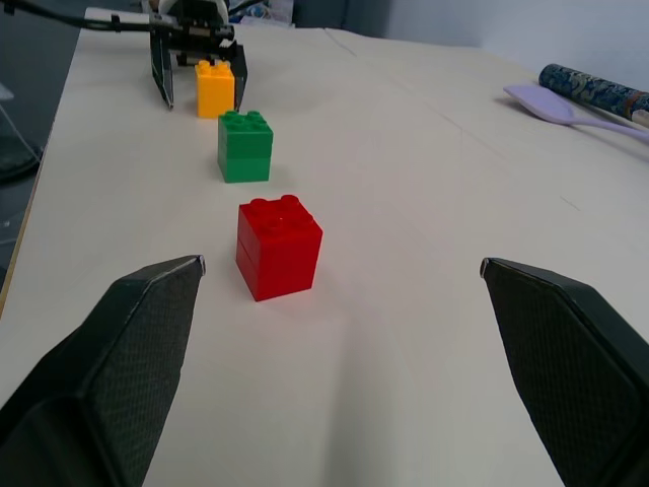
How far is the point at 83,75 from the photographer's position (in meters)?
0.367

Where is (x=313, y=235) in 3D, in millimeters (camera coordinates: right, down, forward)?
(-3, -2, 178)

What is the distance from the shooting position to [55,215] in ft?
0.690

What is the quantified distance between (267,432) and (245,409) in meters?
0.011

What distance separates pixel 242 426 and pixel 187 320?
6.3cm

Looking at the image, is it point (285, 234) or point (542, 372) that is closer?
point (542, 372)

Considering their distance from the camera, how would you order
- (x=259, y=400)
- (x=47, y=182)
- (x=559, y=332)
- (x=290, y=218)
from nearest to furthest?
(x=559, y=332) → (x=259, y=400) → (x=290, y=218) → (x=47, y=182)

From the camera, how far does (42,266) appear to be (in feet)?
0.594

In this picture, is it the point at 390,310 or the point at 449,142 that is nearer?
the point at 390,310

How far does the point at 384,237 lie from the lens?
241 mm

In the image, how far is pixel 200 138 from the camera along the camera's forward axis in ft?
1.011

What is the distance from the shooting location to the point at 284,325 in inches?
7.01

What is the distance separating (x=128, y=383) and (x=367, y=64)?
0.603 meters

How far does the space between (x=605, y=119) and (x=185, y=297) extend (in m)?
0.679

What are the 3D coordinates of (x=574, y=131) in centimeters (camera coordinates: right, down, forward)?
(31.4, -13.5, 49.3)

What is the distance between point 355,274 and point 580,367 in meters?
0.149

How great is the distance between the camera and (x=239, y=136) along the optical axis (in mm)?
252

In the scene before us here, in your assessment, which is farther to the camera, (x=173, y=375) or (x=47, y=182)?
(x=47, y=182)

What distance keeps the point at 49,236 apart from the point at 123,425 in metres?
0.175

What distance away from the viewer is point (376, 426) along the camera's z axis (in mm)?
145

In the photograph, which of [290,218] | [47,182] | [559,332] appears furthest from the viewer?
[47,182]

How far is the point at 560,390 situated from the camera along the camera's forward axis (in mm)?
70

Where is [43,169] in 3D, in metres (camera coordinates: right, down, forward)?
(-0.169, -0.043, 0.242)
